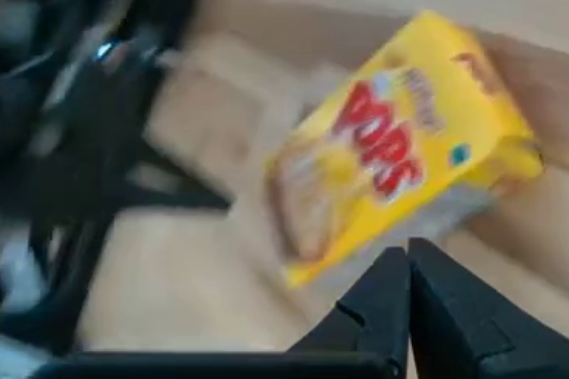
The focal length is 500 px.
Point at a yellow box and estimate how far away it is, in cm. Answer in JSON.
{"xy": [415, 140], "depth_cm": 19.4}
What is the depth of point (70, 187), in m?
0.195
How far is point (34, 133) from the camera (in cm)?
19.1
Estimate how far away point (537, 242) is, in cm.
20.3
